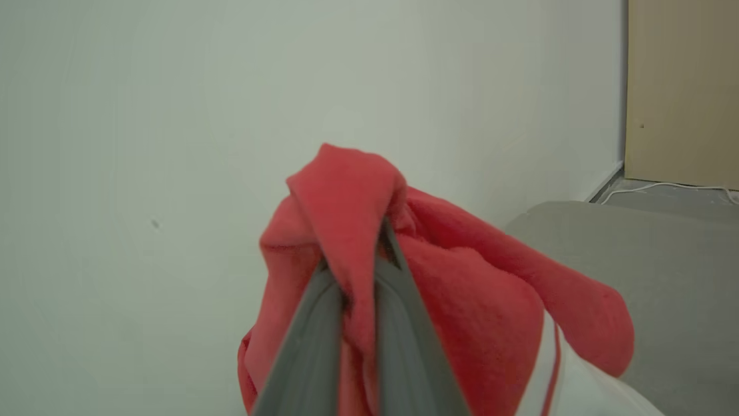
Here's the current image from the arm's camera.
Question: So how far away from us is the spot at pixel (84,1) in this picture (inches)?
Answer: Its depth is about 11.7 inches.

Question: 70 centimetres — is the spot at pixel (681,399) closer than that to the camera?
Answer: Yes

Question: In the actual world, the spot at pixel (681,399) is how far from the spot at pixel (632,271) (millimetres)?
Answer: Close to 217 millimetres.

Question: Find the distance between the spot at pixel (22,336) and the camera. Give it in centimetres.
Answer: Its depth is about 30.8 centimetres.

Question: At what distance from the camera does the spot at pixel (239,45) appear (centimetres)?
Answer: Roughly 38.9 centimetres from the viewpoint.

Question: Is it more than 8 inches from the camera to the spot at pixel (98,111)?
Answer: Yes

